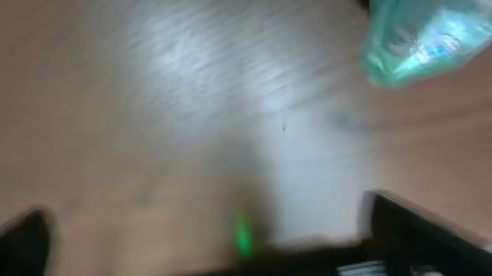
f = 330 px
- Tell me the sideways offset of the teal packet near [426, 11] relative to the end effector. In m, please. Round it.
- right: 0.08 m
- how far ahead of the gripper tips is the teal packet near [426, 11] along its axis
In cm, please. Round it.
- approx. 5 cm
